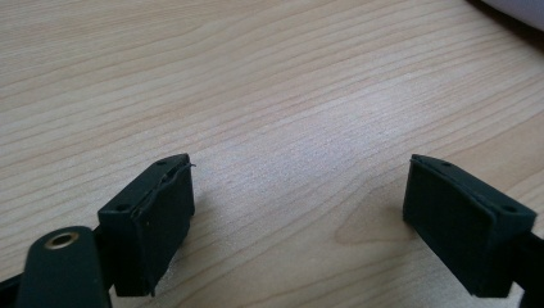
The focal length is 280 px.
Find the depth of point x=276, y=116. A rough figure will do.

0.12 m

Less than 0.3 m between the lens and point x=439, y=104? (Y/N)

Y

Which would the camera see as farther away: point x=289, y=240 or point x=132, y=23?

Point x=132, y=23

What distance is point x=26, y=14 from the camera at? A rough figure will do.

0.15 m

